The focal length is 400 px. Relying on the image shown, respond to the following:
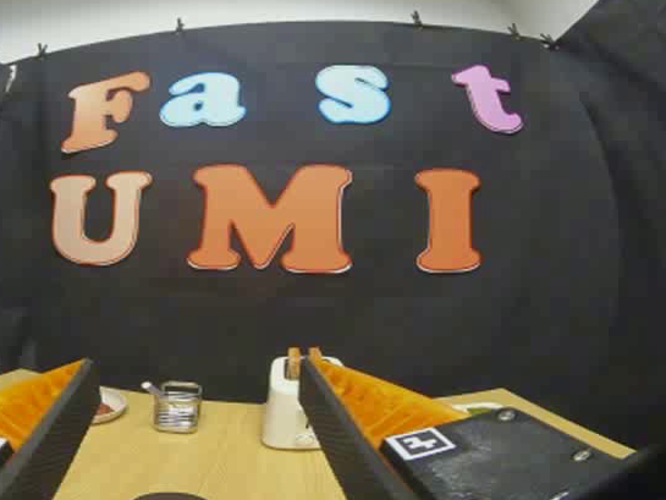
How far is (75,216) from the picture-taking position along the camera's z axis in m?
0.951

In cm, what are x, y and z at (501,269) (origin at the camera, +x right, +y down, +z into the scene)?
(40.8, 5.6, 89.3)

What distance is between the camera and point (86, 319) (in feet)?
3.093

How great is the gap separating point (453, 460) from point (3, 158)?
147.3 centimetres

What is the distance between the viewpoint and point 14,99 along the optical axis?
3.194 ft

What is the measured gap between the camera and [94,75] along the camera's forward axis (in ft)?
3.139

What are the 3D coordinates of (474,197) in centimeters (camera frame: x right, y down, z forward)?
(34.1, -12.9, 89.7)

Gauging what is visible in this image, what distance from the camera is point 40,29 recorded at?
1.001 metres

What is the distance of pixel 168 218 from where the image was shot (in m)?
0.931

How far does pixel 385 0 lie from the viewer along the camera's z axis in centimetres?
99.8

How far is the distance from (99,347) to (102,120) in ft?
2.504

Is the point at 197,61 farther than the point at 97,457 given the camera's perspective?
Yes

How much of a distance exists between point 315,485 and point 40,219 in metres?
1.100

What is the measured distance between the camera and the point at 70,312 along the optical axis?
94.7 cm

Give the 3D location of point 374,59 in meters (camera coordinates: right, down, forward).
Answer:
(0.143, -0.534, 0.912)

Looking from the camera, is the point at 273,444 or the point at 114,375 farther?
the point at 114,375

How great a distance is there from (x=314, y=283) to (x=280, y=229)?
0.161 metres

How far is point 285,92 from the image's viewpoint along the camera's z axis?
921 millimetres

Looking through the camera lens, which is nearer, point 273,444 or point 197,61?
point 273,444

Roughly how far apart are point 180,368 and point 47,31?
4.805 ft

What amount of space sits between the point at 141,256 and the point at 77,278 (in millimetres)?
230
